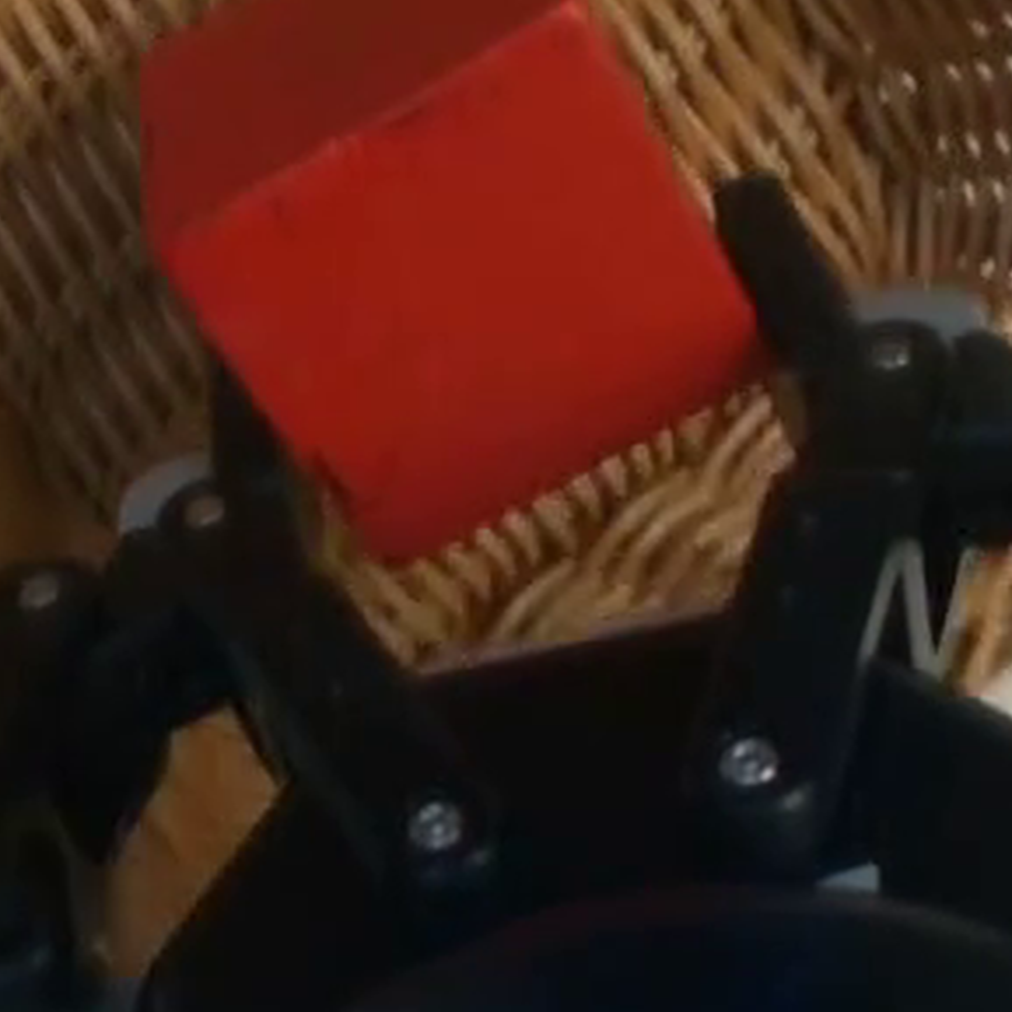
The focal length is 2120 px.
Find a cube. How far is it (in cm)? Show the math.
Position in the image: (439, 271)
Edges: (207, 338), (641, 102)
Apparent size = √((641 − 207)² + (338 − 102)²) = 494 px
True size ≈ 4.3 cm
Distance = focal length × true size ÷ apparent size = 2120 × 4.3 ÷ 494 = 18.5 cm
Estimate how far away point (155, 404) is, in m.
0.308
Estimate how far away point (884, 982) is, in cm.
11.6
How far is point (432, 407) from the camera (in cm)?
20.1
